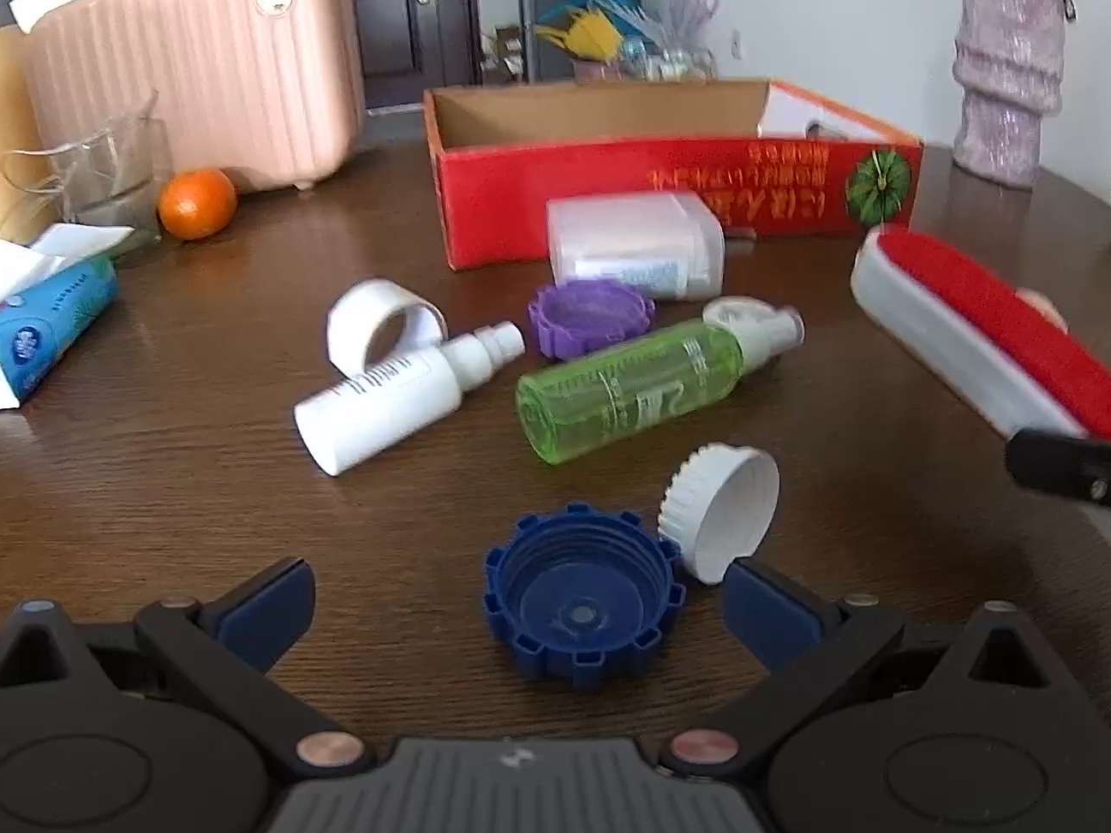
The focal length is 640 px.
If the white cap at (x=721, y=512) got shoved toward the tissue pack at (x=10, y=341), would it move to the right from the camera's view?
No.
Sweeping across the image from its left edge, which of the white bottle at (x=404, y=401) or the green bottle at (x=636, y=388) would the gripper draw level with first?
The white bottle.
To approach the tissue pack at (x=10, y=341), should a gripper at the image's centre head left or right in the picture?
Left.
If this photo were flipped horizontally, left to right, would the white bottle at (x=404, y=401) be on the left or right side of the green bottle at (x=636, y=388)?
Right.
